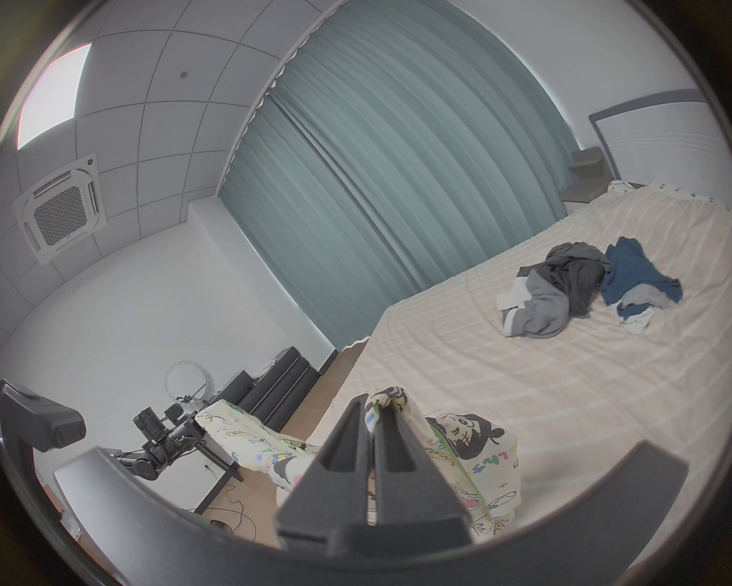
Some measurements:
The z-distance from the camera to the point at 488,234 is 1.31 metres.
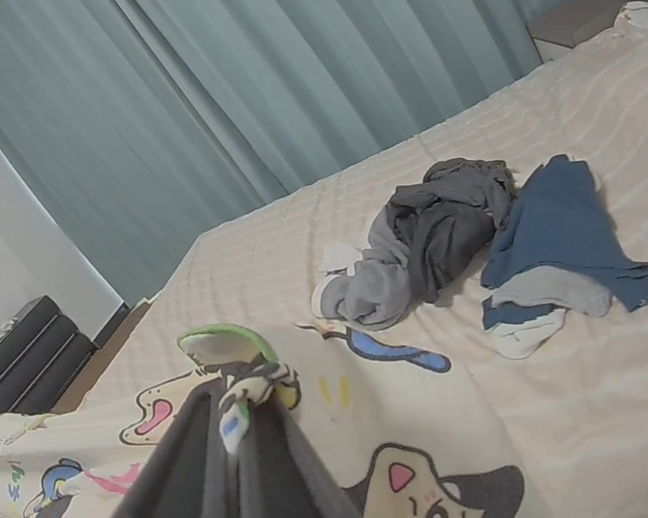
The z-distance from the camera to the point at 233,270 is 1.31 metres.
